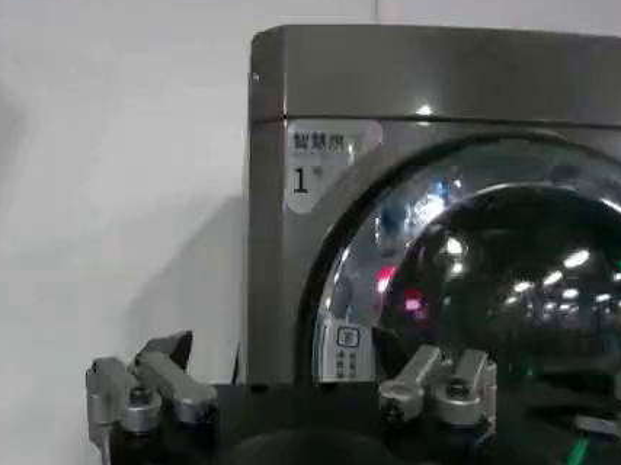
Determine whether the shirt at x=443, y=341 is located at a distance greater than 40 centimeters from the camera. I can't find the shirt in this picture.
